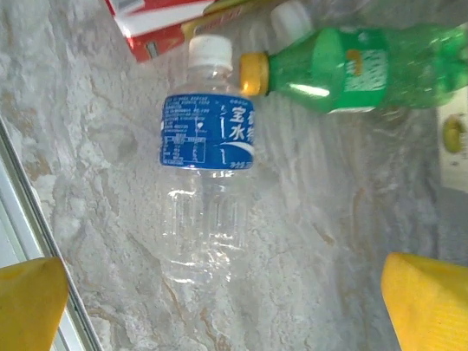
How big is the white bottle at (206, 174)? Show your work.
Physical span ≈ 18.8 cm
Edge pixels: (203, 283), (210, 35)
Apparent span = sqrt((210 - 203)^2 + (283 - 35)^2) = 248 px
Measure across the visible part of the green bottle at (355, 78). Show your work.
Physical span ≈ 5.5 cm
Edge pixels: (354, 29), (357, 111)
Apparent span = sqrt((357 - 354)^2 + (111 - 29)^2) = 82 px
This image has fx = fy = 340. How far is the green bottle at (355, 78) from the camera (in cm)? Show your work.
Depth = focal length * physical span / apparent span = 340 * 5.5 / 82 = 22.8 cm
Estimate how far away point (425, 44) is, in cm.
23.4
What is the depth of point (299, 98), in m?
0.24
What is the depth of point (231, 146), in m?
0.21
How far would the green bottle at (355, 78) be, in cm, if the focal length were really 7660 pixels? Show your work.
Depth = focal length * physical span / apparent span = 7660 * 5.5 / 82 = 513.8 cm
